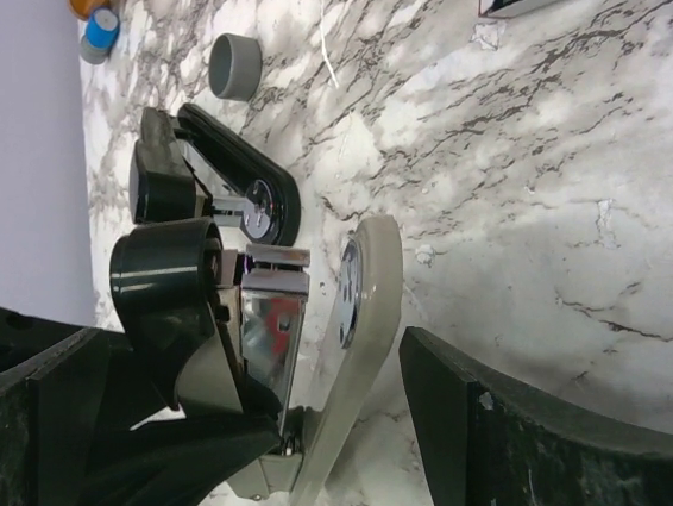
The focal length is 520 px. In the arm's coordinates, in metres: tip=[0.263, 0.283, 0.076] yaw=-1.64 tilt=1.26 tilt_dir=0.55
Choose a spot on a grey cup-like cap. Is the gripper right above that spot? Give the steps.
Grey cup-like cap: at (234, 60)
Going straight down, the gripper lands at: (255, 339)
Error right in the image ≈ -0.099 m
Error up in the image ≈ 0.127 m
Image right, in the arm's axes = (cos(yaw), sin(yaw)) = (cos(-1.64), sin(-1.64)) = (-0.069, -0.998)
Image up, in the arm's axes = (-sin(yaw), cos(yaw)) = (0.998, -0.069)
Move = error right × image right + error up × image up = -0.099 × (-0.069, -0.998) + 0.127 × (0.998, -0.069) = (0.134, 0.090) m
Target = tip + move = (0.263, 0.283) + (0.134, 0.090) = (0.397, 0.373) m
Length of the move = √(0.134² + 0.090²) = 0.161 m
Lined up (within 0.02 m)? 0.161 ≥ 0.02, so no
